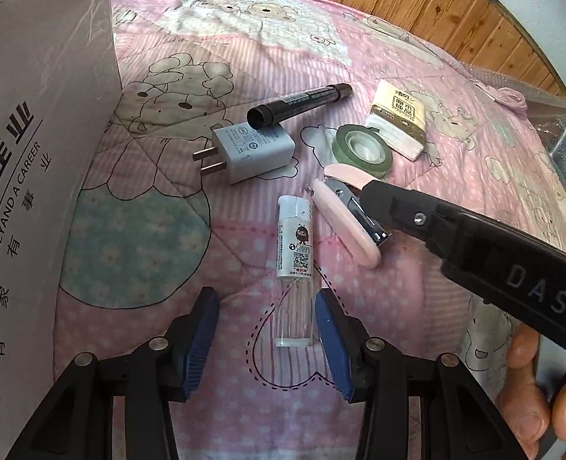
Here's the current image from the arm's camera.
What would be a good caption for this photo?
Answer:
A gripper reaches toward a scatter of small everyday items on a pink, cartoon-patterned quilt.
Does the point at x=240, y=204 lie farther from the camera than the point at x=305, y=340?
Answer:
yes
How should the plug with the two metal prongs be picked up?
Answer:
Grip it by the sides of its plastic body so the prongs don't get bent.
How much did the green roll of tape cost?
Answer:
The photo doesn't show what the tape cost, so I can't tell.
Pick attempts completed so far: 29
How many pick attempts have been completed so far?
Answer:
29 pick attempts
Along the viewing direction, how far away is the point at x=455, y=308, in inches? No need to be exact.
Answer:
6
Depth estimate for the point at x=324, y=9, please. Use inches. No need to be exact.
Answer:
13
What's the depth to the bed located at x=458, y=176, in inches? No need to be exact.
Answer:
8
